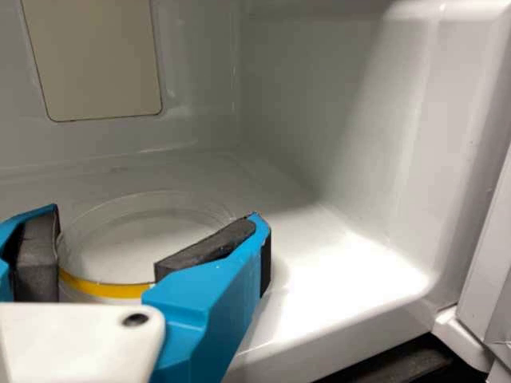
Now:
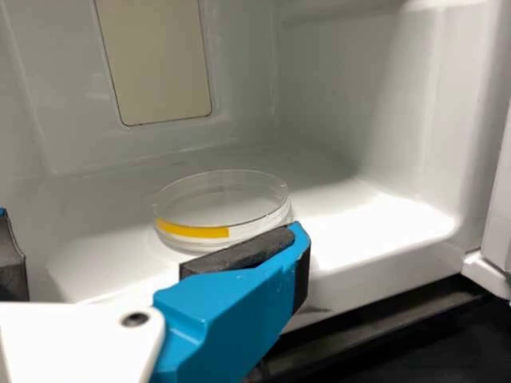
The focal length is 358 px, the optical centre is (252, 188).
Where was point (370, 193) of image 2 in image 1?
[334, 225]
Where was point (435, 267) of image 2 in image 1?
[403, 329]
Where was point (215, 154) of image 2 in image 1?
[162, 160]
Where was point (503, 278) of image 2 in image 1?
[480, 348]
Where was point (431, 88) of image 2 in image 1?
[413, 116]
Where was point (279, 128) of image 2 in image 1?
[239, 134]
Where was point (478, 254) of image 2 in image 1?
[453, 314]
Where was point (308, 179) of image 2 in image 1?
[265, 202]
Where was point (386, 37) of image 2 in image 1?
[363, 48]
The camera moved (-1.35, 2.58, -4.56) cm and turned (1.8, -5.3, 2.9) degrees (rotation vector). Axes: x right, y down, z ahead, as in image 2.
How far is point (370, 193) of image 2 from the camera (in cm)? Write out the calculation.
Same point in image 1: (334, 225)
Lens distortion: small
Without the rotation = (334, 225) rotated by (-1.8, 5.3, -2.9) degrees = (372, 232)
Shift in y = 232 - 193 = 39 px
Pixels from centre = 232 - 188 = 44 px
Depth = (focal length * move down - pixels from centre * move ahead) / shift = (358 * 2.58 - 44 * (-4.56)) / 39 = (923.64 - (-200.64)) / 39 = 1124.28 / 39 = 28.8 cm
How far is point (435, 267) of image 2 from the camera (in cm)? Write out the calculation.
Same point in image 1: (403, 329)
Lens distortion: small
Without the rotation = (403, 329) rotated by (-1.8, 5.3, -2.9) degrees = (454, 340)
Shift in y = 340 - 267 = 73 px
Pixels from centre = 340 - 188 = 152 px
Depth = (focal length * move down - pixels from centre * move ahead) / shift = (358 * 2.58 - 152 * (-4.56)) / 73 = (923.64 - (-693.12)) / 73 = 1616.76 / 73 = 22.1 cm
